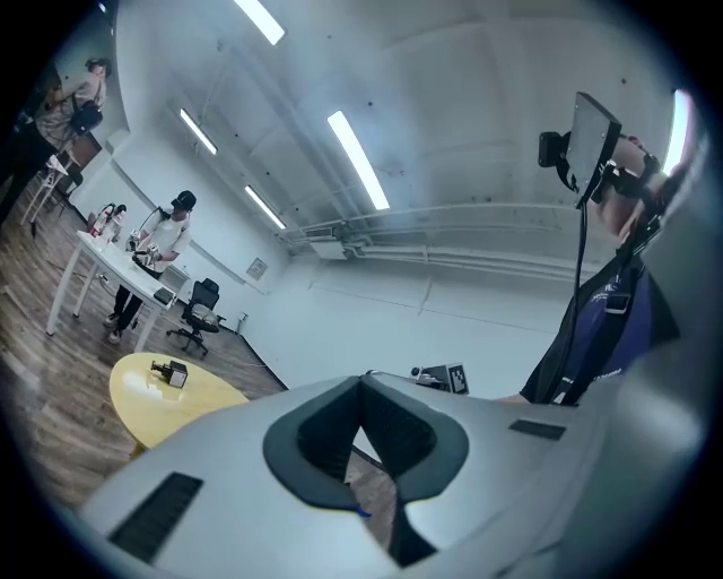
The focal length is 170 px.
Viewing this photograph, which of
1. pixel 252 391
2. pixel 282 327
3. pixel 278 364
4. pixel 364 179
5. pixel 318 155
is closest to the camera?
pixel 364 179

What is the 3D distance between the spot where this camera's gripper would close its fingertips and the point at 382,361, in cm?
253.2

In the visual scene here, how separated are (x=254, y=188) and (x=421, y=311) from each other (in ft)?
14.905

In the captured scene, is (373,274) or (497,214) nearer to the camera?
(497,214)

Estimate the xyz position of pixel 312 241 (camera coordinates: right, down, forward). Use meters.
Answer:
(-1.157, -1.068, 3.802)

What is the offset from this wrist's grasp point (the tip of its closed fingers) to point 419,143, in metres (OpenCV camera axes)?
(0.799, -2.082, 1.796)

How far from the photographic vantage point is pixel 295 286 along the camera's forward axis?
4.455 m

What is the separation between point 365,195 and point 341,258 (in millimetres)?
1484

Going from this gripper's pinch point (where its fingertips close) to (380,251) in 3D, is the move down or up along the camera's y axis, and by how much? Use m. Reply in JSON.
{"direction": "up", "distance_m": 0.679}

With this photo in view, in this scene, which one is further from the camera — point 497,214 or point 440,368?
point 497,214

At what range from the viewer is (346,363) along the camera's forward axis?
8.629 feet

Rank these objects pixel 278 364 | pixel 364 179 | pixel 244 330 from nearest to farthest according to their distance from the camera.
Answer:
pixel 364 179 → pixel 278 364 → pixel 244 330

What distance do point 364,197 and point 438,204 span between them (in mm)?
1348

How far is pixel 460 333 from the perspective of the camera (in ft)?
6.956

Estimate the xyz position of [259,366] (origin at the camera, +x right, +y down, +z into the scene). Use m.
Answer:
(-2.243, 1.739, 3.195)

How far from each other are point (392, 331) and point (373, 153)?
282.9cm

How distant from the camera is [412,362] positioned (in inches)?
86.57

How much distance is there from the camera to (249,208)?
4187mm

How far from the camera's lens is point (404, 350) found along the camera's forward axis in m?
2.347

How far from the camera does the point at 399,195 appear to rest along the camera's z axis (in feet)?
9.079

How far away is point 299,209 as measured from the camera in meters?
3.915

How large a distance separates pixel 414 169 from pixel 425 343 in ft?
8.624

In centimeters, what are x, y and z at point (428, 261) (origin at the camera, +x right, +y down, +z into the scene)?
(100.4, -38.6, 246.1)

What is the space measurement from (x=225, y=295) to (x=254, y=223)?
2.274 metres

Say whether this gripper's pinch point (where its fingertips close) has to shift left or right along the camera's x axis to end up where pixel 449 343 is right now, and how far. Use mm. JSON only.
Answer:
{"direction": "right", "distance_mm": 1176}

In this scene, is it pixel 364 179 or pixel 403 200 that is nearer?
pixel 364 179

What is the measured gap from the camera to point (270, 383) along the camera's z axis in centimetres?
270.1
